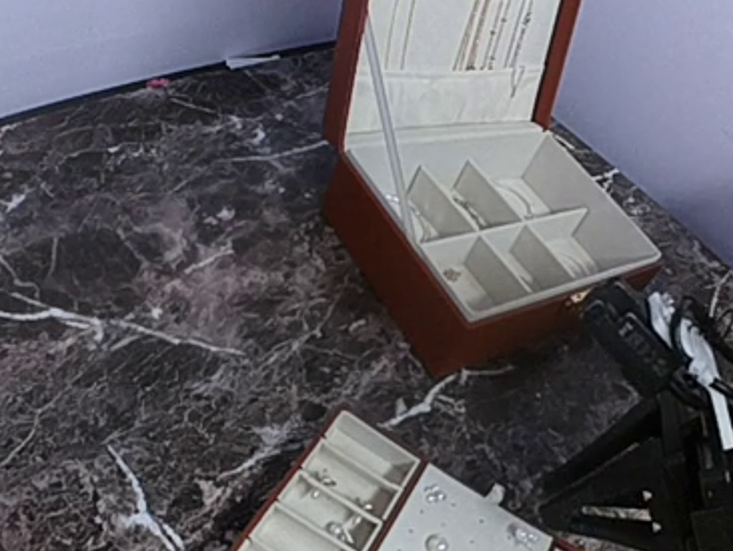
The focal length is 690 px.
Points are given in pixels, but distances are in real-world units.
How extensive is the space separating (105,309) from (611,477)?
314mm

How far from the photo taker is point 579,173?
0.59 metres

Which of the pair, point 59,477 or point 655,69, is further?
point 655,69

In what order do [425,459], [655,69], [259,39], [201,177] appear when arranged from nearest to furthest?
[425,459] → [201,177] → [259,39] → [655,69]

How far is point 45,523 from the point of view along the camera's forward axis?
12.43 inches

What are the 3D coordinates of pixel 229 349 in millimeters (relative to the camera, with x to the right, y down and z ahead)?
(-87, 46, 428)

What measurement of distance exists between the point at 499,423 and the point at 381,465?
106mm

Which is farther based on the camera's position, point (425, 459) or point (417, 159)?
point (417, 159)

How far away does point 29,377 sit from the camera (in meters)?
0.37

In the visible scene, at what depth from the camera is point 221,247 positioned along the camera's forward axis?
484 millimetres

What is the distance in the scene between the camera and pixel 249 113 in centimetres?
60.3

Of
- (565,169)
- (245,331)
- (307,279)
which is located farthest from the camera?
(565,169)

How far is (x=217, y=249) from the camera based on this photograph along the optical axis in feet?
1.58

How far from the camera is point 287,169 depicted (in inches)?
22.25

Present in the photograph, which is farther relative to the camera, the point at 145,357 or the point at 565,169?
the point at 565,169

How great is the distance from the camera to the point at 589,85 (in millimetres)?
821

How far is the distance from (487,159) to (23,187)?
1.286ft

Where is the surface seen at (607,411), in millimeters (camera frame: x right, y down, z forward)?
(180, 103, 487)

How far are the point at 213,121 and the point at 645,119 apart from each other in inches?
20.44

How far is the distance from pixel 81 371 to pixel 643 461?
313mm

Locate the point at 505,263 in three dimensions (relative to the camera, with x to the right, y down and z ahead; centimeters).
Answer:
(10.4, -0.9, 50.8)

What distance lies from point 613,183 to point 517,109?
18.4 cm

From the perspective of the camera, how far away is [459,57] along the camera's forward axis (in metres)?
0.54
